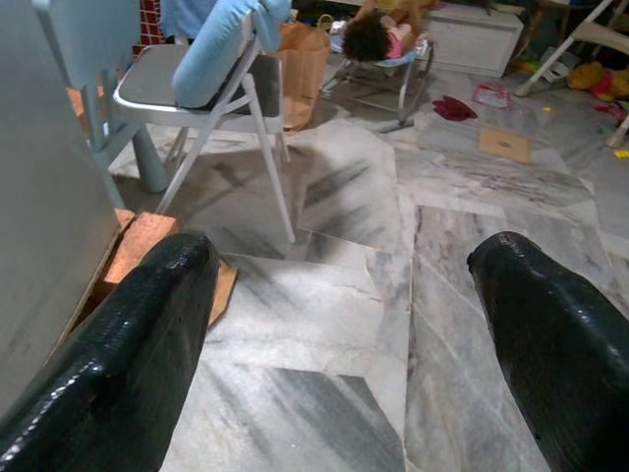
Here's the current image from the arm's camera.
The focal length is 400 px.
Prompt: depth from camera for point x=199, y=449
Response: 0.757 meters.

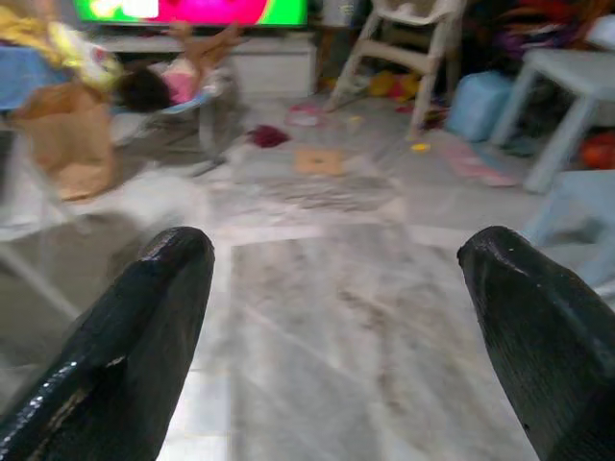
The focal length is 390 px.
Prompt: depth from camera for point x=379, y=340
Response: 1.000 meters.

